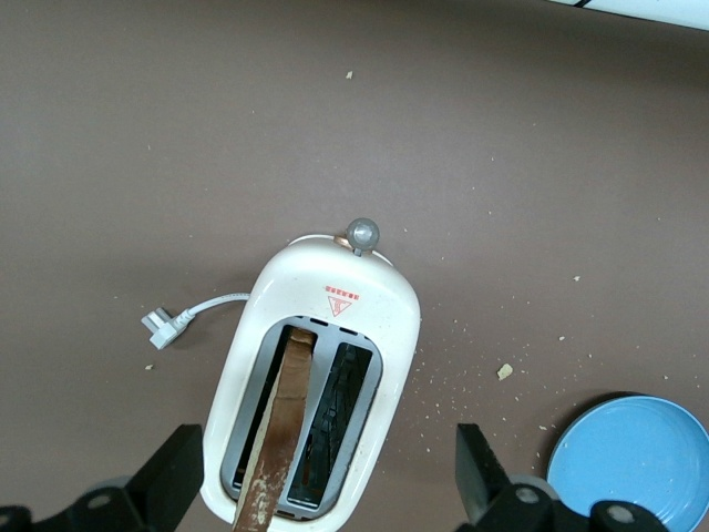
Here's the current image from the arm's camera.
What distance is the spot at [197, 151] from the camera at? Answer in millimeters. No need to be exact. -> 435 millimeters.
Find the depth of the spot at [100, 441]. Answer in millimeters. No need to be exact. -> 462 millimeters.
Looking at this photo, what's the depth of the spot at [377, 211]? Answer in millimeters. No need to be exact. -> 453 millimeters.
